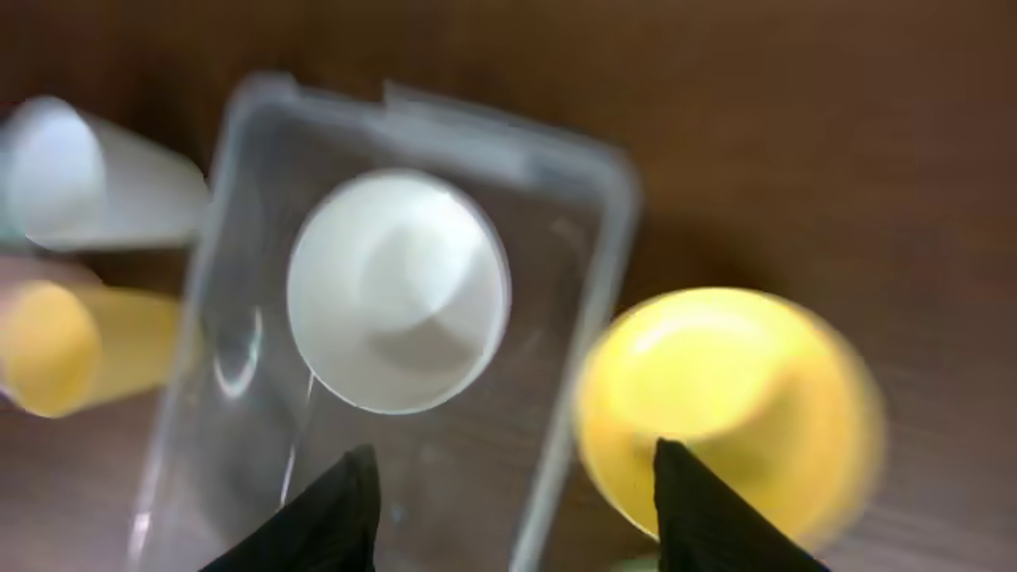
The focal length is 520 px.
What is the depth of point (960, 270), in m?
0.239
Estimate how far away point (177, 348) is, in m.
0.348
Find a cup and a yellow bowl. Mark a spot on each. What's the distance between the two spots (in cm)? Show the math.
Cup: at (104, 193), depth ≈ 28.6 cm
Yellow bowl: at (722, 372), depth ≈ 26.5 cm
Gap in the image plane ≈ 35.0 cm
Depth gap = 28.6 − 26.5 = 2.1 cm
Distance = √(gap in the image plane² + depth gap²) = √(35.0² + 2.1²) = 35.1 cm
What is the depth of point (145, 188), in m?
0.308
